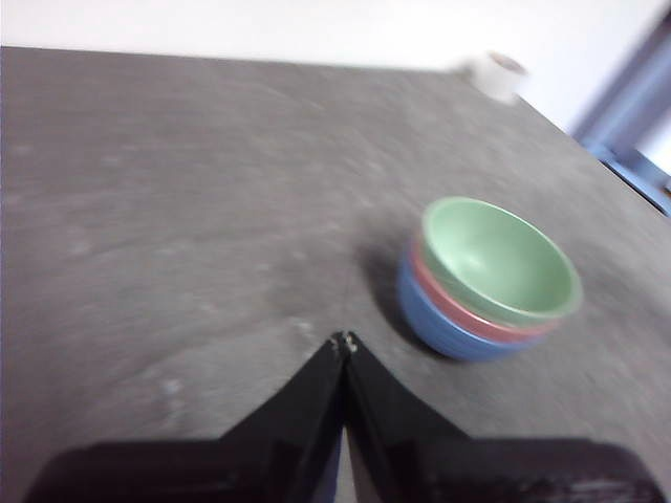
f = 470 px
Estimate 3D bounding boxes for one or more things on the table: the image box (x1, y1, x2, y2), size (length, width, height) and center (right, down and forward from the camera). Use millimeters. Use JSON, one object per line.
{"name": "blue bowl", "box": [397, 250, 539, 360], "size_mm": [133, 40, 69], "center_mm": [93, 77, 441]}

